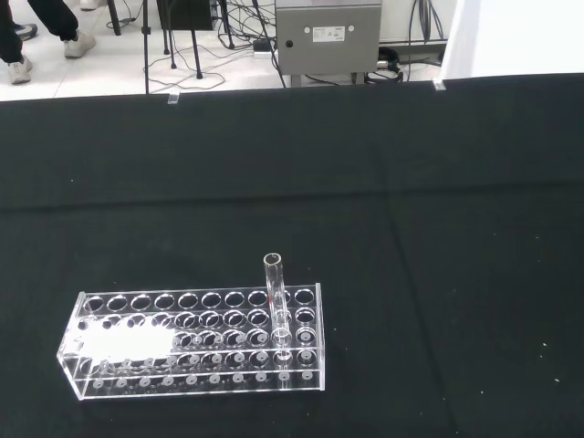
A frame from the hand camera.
Prompt: From where this photo was taken, how far away is the surface at 44,375? (in m) Answer in JSON.
Response: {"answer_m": 0.59}

Prompt: Which of the two, the surface at 182,57 or the surface at 238,247, is further from the camera? Answer in JSON.
Response: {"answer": "surface at 182,57"}

Prompt: Work out how far the surface at 243,72 is from the camera's viewpoint. (in m) Answer in JSON.
Response: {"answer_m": 2.61}

Prompt: does the surface at 97,83 exceed 6 meters in distance from the camera
Answer in JSON.
Response: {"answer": false}

Prompt: Looking at this photo, is the surface at 386,343 or the surface at 301,17 farther from where the picture was taken? Answer in JSON.
Response: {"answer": "surface at 301,17"}

Prompt: How far is the surface at 301,17 from the surface at 97,83? (in m) Answer in JSON.
Response: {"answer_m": 1.10}

